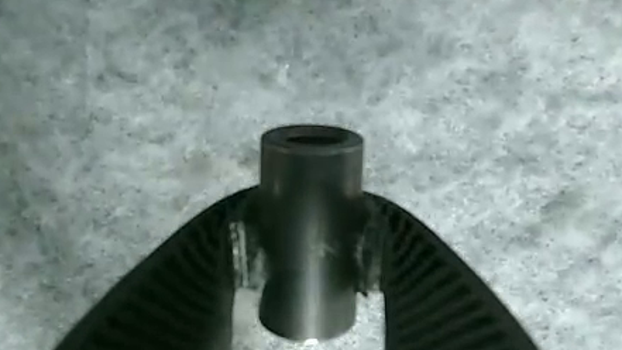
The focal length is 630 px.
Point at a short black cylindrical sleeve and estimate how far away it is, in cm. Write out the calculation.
Position in the image: (311, 201)
Edges: (307, 126), (307, 339)
Size in pixels = 339 - 126 = 213 px
Actual size ~ 3.8 cm
Distance = focal length * actual size / size in pixels = 630 * 3.8 / 213 = 11.2 cm
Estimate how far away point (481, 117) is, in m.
0.179
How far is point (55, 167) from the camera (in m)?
0.181
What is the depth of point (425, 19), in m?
0.169
